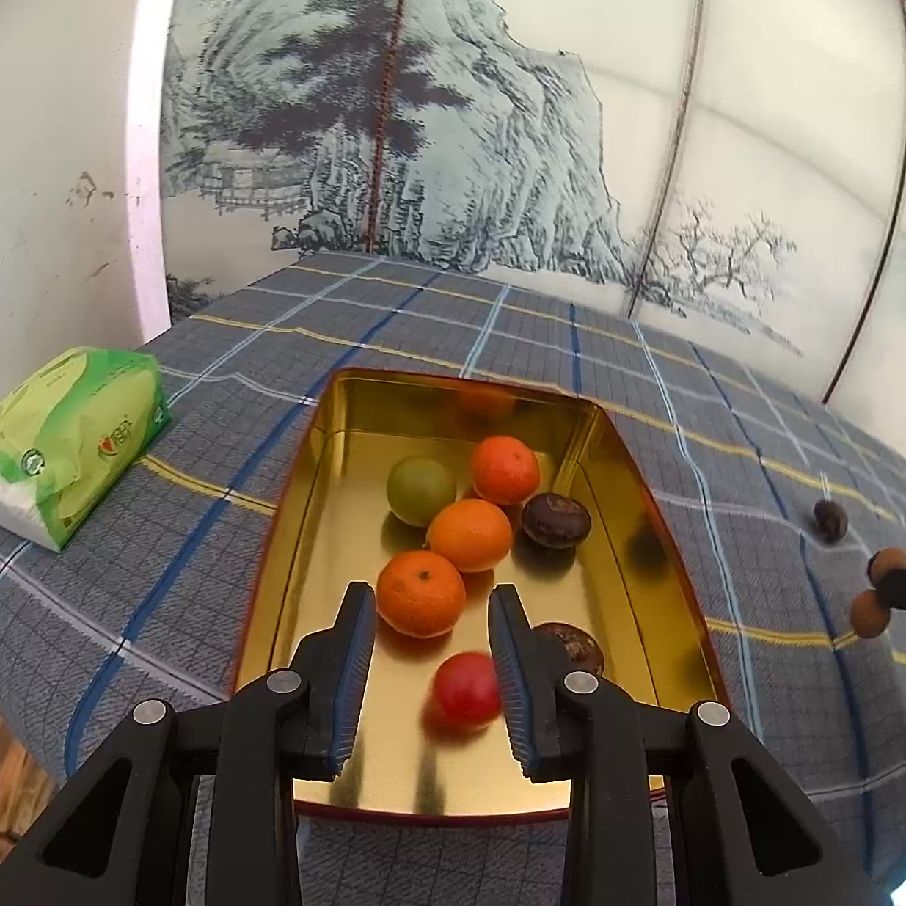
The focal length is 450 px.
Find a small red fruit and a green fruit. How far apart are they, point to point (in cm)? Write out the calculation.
Small red fruit: at (465, 690), depth: about 15.3 cm
Green fruit: at (418, 488), depth: about 22.8 cm
Gap across the image: about 7.6 cm
Depth gap = 22.8 - 15.3 = 7.5 cm
Total distance = sqrt(gap across the image^2 + depth gap^2) = sqrt(7.6^2 + 7.5^2) = 10.7 cm
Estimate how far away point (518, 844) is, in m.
0.128
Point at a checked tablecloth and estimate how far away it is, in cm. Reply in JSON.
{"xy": [755, 569], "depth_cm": 25.3}
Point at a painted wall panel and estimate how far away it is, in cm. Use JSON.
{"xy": [428, 127], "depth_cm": 59.1}
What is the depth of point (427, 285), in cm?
59.1
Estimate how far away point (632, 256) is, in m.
0.680
